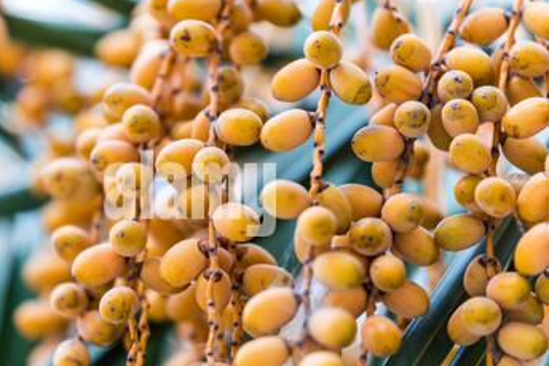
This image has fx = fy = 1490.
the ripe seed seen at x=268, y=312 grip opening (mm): 13
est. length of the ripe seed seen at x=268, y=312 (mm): 19
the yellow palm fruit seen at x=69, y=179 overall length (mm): 24
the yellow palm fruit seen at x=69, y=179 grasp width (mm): 16
